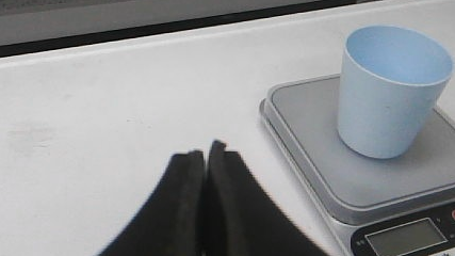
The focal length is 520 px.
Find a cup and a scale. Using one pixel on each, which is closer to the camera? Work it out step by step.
Cup: at (396, 70), depth ≈ 41.9 cm
Scale: at (422, 222), depth ≈ 38.1 cm
Compare the depths: 38.1 < 41.9
Closer to the camera: scale
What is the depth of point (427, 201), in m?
0.390
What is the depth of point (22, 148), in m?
0.452
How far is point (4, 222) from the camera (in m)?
0.391
